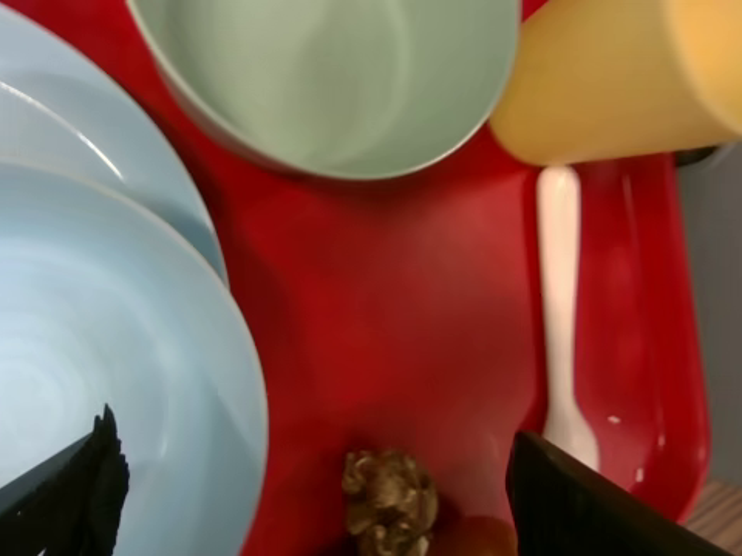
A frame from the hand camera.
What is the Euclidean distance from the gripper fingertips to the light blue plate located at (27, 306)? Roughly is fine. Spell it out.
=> ten centimetres
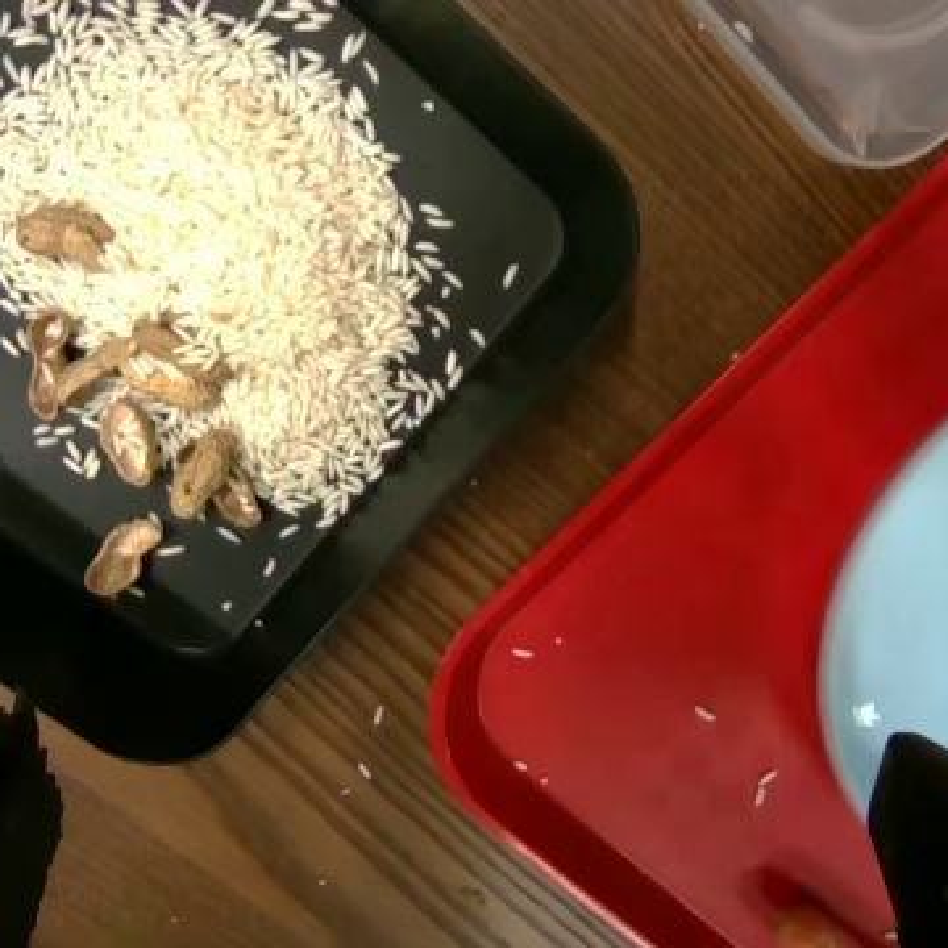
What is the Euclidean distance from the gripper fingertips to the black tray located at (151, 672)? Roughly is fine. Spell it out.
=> seventeen centimetres
